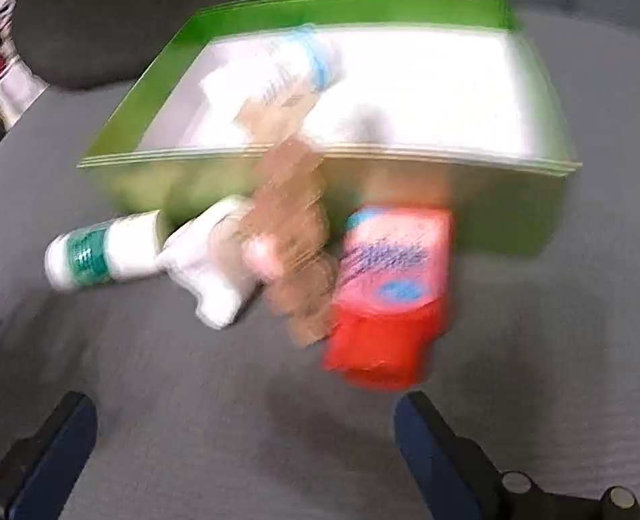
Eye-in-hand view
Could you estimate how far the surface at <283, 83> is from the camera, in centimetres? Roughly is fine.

28

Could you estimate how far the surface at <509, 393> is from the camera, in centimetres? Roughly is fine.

17

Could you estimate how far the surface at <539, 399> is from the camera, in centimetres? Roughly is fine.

17

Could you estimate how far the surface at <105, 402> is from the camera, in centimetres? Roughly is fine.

20

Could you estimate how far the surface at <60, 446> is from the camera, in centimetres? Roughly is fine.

8

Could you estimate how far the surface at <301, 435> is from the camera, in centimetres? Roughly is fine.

18

